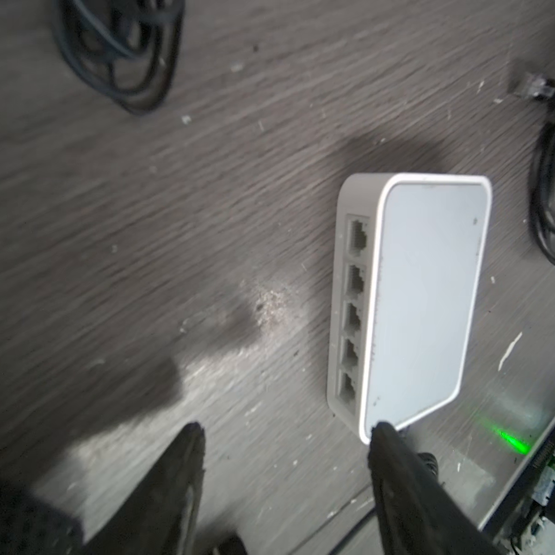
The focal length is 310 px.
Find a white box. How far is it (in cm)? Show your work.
Position in the image: (424, 287)
Edge pixels: (402, 429), (416, 173)
Span in pixels = sqrt((416 - 402)^2 + (429 - 173)^2) = 256 px
Real span ≈ 10.3 cm
Depth = focal length * real span / span in pixels = 310 * 10.3 / 256 = 12.5 cm
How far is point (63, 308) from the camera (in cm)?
8.4
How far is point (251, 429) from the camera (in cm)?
12.5
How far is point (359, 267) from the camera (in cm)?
11.5
